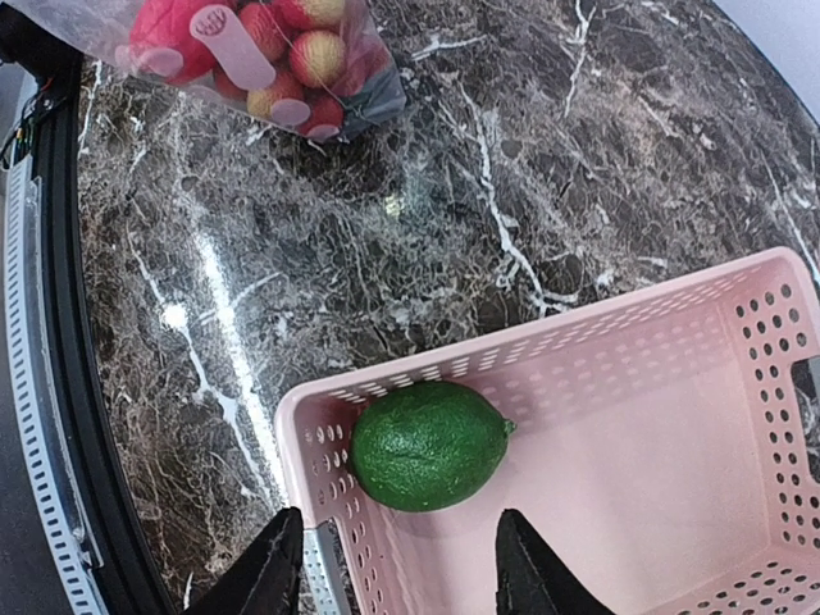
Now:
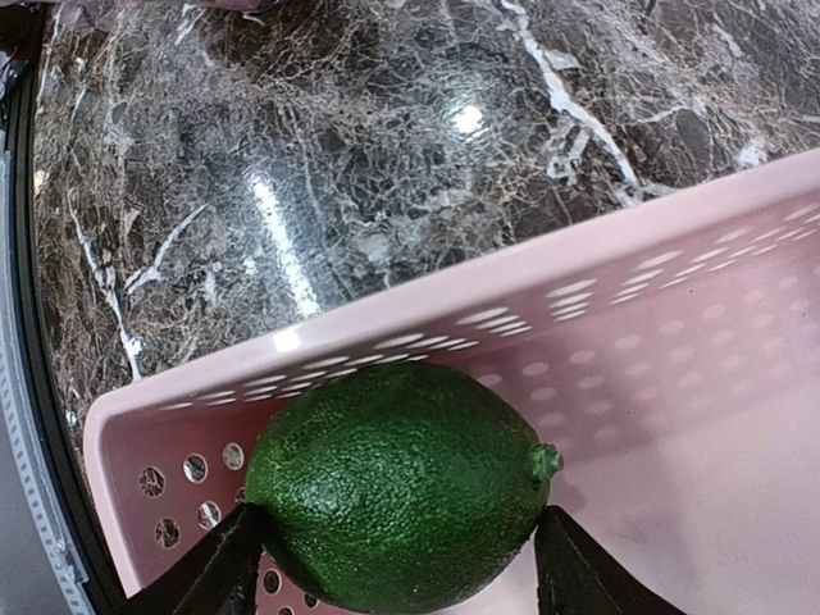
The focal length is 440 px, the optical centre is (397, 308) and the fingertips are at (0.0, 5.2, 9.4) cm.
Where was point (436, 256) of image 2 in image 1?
[435, 322]
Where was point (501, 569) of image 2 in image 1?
[490, 476]
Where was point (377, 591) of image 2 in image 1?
[437, 482]
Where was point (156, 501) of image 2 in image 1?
[310, 449]
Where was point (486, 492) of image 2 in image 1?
[488, 435]
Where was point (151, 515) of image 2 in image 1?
[310, 456]
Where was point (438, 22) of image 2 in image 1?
[444, 186]
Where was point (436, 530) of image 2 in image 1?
[469, 450]
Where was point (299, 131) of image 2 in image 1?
[353, 238]
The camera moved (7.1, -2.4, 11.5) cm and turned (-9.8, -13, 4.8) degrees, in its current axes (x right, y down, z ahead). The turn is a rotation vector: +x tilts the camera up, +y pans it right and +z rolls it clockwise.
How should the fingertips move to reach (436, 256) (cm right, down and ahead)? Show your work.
Match in image 1: (435, 322)
Lens distortion: small
Without the rotation = (435, 322) rotated by (9.8, 13, -4.8) degrees = (538, 237)
Disparity in x = 538 − 436 = 102 px
Pixels from centre = 538 − 397 = 141 px
Depth = (focal length × move right − pixels from centre × move ahead) ÷ disparity = (440 × 7.1 − 141 × 11.5) ÷ 102 = (3124 − 1621.5) ÷ 102 = 1502.5 ÷ 102 = 14.7 cm
Right of the camera = (x − centre x) × depth ÷ focal length = (436 − 397) × 14.7 ÷ 440 = 1.3 cm
Down from the camera = (y − centre y) × depth ÷ focal length = (256 − 308) × 14.7 ÷ 440 = -1.7 cm
From the fingertips = (right, down, depth) − fingertips = (1.3, -1.7, 14.7) − (0.0, 5.2, 9.4) = (1.3, -6.9, 5.3) cm
Would closing now pinch that exact spot? no
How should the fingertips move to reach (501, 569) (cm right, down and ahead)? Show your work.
Match in image 1: (490, 476)
Lens distortion: too large to triangulate
Estimated depth ≈ 8.6 cm
Right of the camera ≈ 2.4 cm
Down from the camera ≈ 5.9 cm
From the fingertips = (right, down, depth) − fingertips = (2.4, 5.9, 8.6) − (0.0, 5.2, 9.4) = (2.4, 0.7, -0.8) cm
Would closing now pinch that exact spot? maybe
